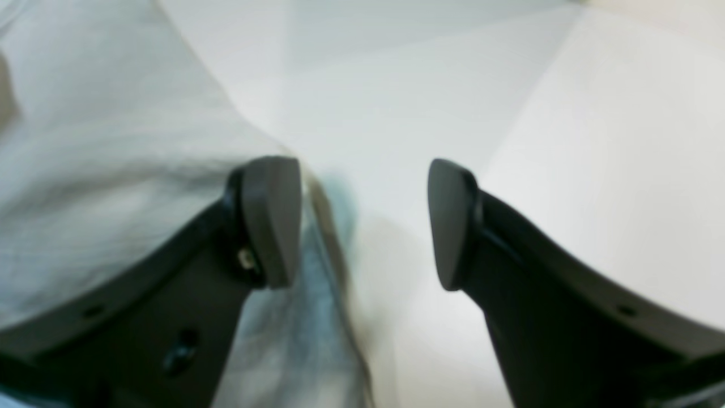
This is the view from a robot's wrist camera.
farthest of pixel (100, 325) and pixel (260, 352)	Pixel (260, 352).
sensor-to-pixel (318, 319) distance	0.14 metres.
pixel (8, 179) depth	0.13 metres.
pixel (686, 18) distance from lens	0.22 metres.
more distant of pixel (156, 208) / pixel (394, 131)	Pixel (394, 131).
